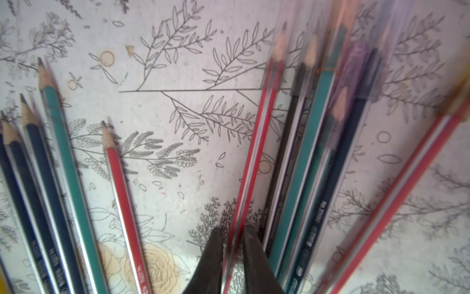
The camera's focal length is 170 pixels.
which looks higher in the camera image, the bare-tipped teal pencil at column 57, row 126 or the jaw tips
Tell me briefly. In the camera image, the bare-tipped teal pencil at column 57, row 126 appears higher than the jaw tips.
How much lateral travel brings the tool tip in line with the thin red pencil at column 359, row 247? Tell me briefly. About 71 mm right, I think.
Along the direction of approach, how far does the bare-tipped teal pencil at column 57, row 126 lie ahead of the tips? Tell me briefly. About 29 mm, forward only.
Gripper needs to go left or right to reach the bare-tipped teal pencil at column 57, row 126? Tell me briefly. Left, that's it.
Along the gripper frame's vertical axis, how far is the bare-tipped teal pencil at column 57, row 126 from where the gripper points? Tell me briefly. Moving 53 mm up aligns it.
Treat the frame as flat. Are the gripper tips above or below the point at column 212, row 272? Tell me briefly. In the frame, the gripper tips are above the point at column 212, row 272.
